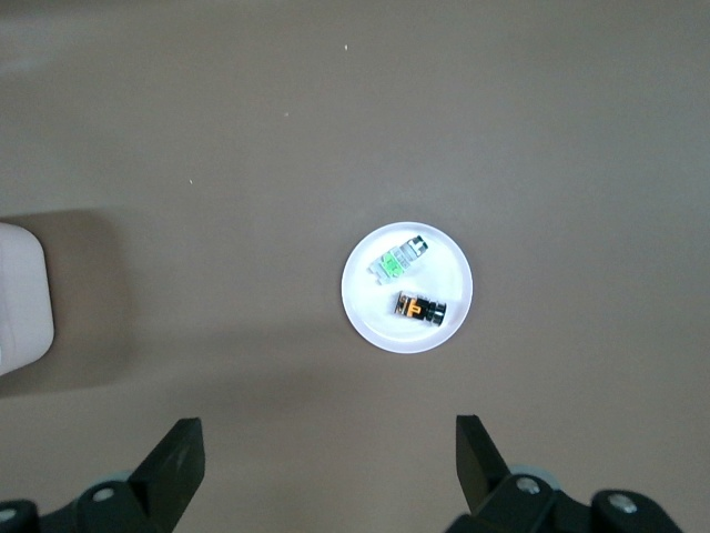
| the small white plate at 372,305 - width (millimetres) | 186 |
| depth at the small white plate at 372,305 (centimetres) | 61.7 |
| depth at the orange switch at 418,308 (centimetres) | 58.3 |
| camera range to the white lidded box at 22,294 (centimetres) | 54.4 |
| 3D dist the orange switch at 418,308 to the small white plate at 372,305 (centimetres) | 7.1 |
